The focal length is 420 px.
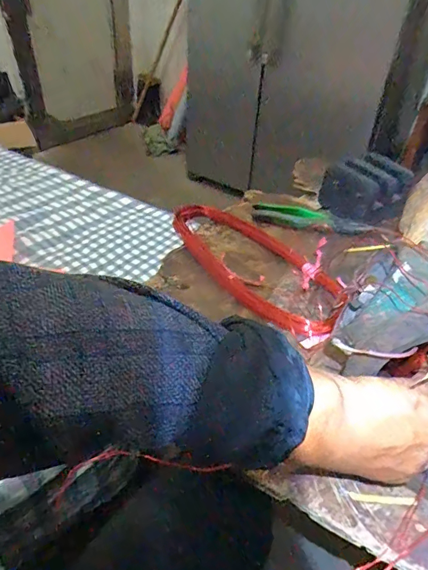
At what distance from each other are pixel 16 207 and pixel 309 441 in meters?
1.074

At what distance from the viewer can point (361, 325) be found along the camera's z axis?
336 millimetres

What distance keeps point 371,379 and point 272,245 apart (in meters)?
0.348

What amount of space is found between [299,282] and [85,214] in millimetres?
743

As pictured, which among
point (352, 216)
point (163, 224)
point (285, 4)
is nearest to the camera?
point (352, 216)

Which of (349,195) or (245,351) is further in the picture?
(349,195)

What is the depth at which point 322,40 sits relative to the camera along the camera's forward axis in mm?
1520

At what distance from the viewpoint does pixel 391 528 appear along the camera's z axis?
1.174 feet

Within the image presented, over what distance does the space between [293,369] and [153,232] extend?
0.841 metres

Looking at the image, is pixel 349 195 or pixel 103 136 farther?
pixel 103 136

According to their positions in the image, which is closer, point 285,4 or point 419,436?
point 419,436

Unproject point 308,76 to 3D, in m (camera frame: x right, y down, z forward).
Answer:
(0.361, -0.796, 1.622)

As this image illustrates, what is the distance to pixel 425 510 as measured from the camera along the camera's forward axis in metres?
0.371

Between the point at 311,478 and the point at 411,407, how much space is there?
0.125 metres

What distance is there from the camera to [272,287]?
0.598 m

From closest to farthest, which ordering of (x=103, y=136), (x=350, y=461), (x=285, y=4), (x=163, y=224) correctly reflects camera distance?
(x=350, y=461)
(x=163, y=224)
(x=285, y=4)
(x=103, y=136)

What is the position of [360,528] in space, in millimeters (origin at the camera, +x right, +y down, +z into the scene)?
(123, 205, 357)

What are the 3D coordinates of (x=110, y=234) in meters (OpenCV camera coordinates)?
(-0.254, -0.125, 1.042)

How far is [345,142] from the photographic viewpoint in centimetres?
167.7

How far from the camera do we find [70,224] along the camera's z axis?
1.071 metres

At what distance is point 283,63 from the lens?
1529 mm

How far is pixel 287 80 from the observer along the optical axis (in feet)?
5.159

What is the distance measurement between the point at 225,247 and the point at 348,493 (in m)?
0.390
